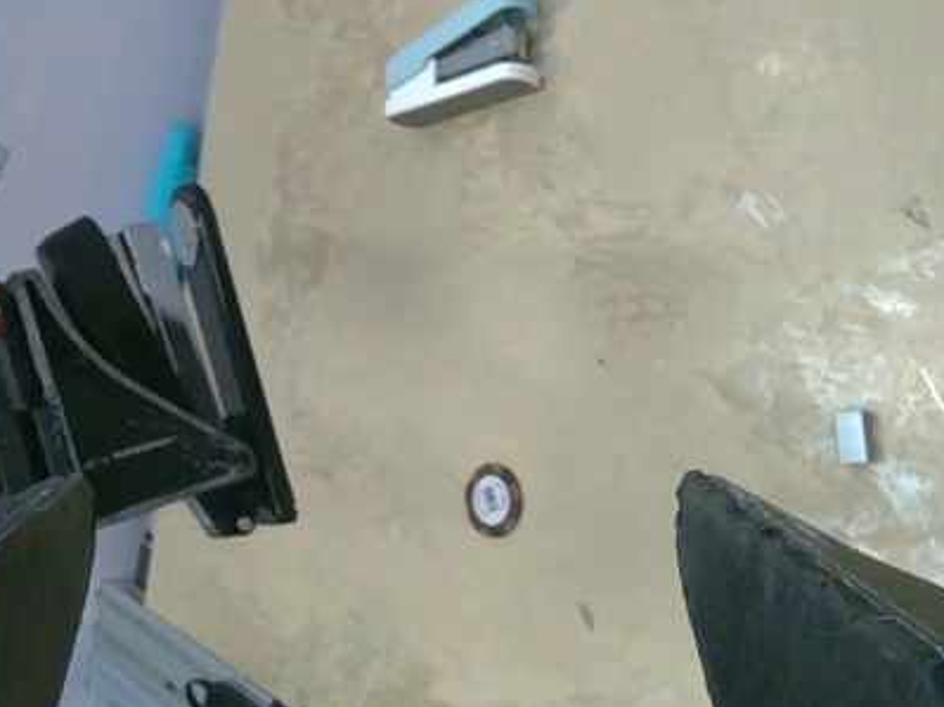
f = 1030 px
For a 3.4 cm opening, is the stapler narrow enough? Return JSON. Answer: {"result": false}
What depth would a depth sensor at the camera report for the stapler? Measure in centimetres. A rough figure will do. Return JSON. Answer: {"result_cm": 56}
